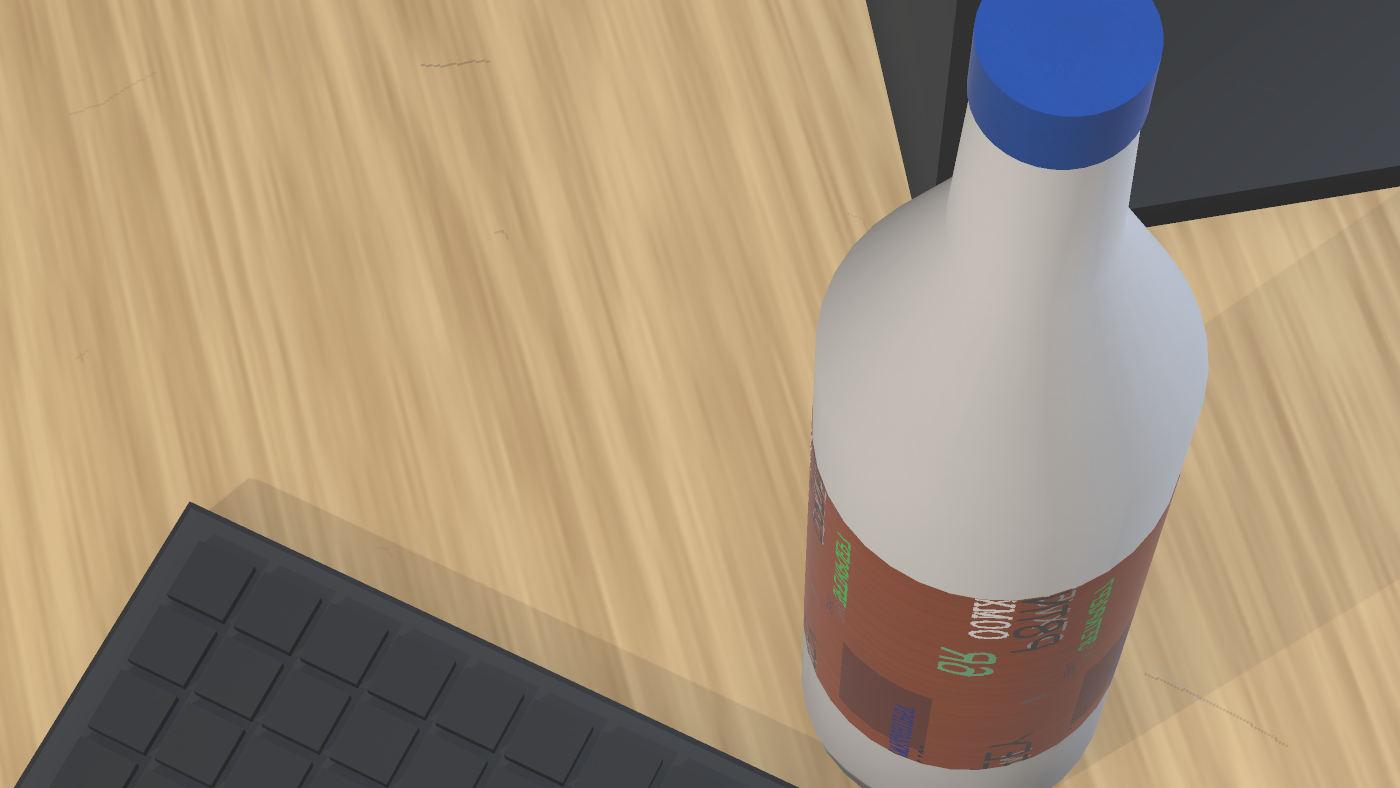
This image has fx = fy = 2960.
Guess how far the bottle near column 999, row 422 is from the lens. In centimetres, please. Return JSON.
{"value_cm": 53.9}

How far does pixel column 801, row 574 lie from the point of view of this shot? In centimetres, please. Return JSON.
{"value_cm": 75.4}

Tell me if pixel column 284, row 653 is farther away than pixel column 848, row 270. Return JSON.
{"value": true}

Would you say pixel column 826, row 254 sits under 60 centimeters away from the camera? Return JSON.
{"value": false}

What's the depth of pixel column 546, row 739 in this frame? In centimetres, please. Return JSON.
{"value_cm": 71.9}

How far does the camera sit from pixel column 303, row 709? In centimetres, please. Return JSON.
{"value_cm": 72.3}

